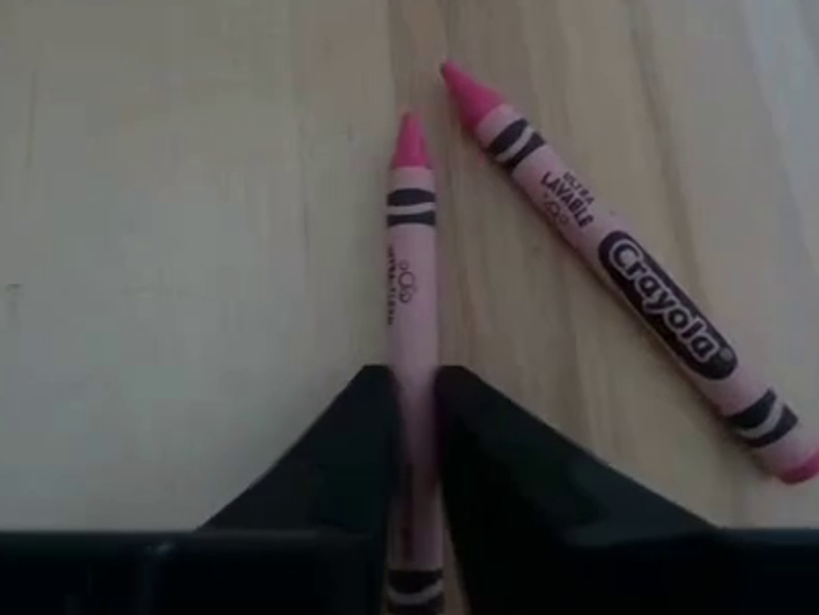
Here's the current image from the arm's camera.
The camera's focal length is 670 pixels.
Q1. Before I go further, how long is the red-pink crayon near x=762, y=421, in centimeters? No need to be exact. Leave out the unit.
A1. 9

